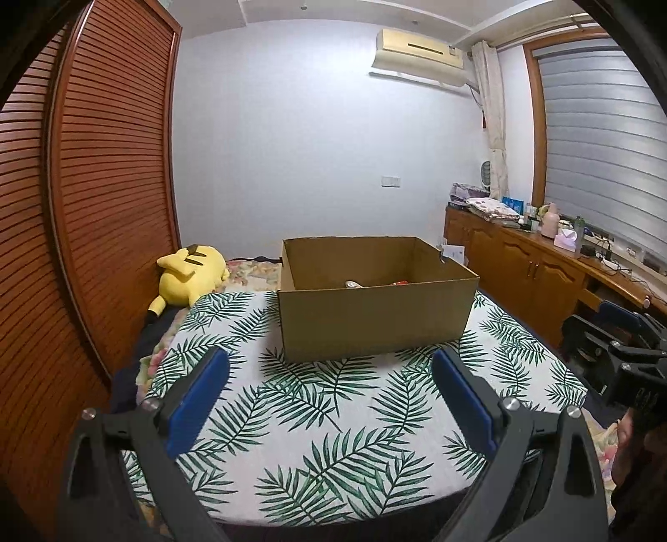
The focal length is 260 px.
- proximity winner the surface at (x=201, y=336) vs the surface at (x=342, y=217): The surface at (x=201, y=336)
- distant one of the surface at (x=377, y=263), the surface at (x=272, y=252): The surface at (x=272, y=252)
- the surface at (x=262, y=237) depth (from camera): 214 centimeters
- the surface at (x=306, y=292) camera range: 31 centimeters
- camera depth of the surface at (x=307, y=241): 53 centimeters
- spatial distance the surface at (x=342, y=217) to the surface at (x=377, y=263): 168 centimeters
